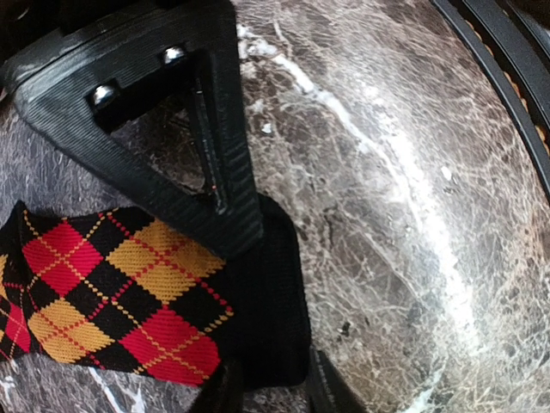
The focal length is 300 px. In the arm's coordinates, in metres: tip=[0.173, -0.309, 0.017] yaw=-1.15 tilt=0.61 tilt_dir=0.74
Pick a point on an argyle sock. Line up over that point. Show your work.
Argyle sock: pixel (109, 290)
Spot straight below the gripper: (278, 359)
Error right in the picture ~ -0.077 m
Error up in the picture ~ 0.021 m
Picture right, in the arm's axes = (cos(yaw), sin(yaw)) = (cos(-1.15), sin(-1.15)) = (0.408, -0.913)
Picture up, in the arm's axes = (-sin(yaw), cos(yaw)) = (0.913, 0.408)
Move = error right * picture right + error up * picture up = -0.077 * (0.408, -0.913) + 0.021 * (0.913, 0.408) = (-0.012, 0.079) m
Target = tip + move = (0.173, -0.309) + (-0.012, 0.079) = (0.161, -0.230) m
Length of the move = sqrt((-0.012)**2 + 0.079**2) = 0.080 m
Lined up before the move (within 0.02 m)? 0.080 >= 0.02, so no
